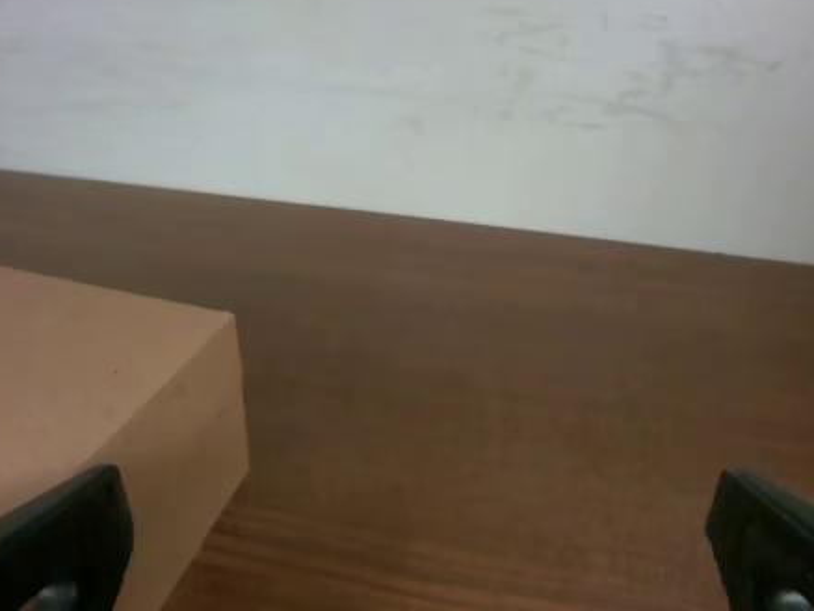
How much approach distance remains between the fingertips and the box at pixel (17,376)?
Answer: ~11.2 centimeters
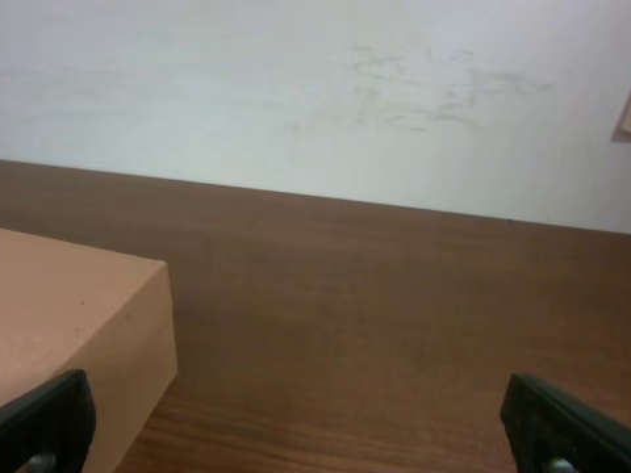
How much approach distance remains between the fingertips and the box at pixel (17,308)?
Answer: ~11.1 centimeters
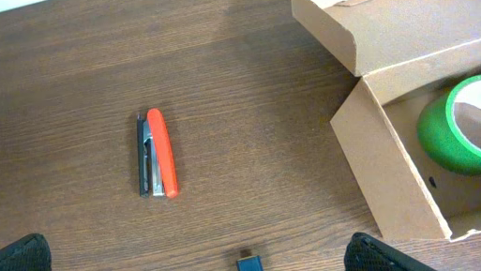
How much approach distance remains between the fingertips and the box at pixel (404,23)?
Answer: ~24.3 centimeters
